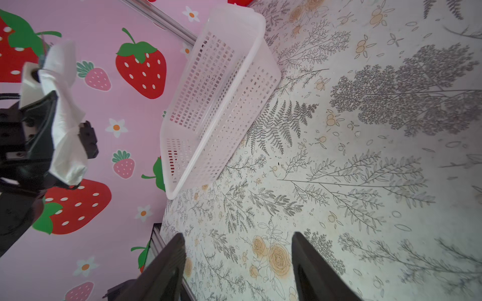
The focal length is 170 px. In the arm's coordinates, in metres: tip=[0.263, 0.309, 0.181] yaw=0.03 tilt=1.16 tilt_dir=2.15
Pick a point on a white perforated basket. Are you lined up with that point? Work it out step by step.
White perforated basket: pixel (193, 158)
Where the gripper would land if it went straight down: (346, 235)
Error right in the image ≈ -0.182 m
Error up in the image ≈ 0.115 m
Image right, in the arm's axes = (cos(yaw), sin(yaw)) = (cos(0.03), sin(0.03)) = (1.000, 0.030)
Image up, in the arm's axes = (-sin(yaw), cos(yaw)) = (-0.030, 1.000)
Move = error right × image right + error up × image up = -0.182 × (1.000, 0.030) + 0.115 × (-0.030, 1.000) = (-0.185, 0.110) m
Target = tip + move = (0.263, 0.309) + (-0.185, 0.110) = (0.078, 0.419) m
Distance to move = √((-0.185)² + 0.110²) = 0.215 m
Lined up (within 0.02 m)? 0.215 ≥ 0.02, so no
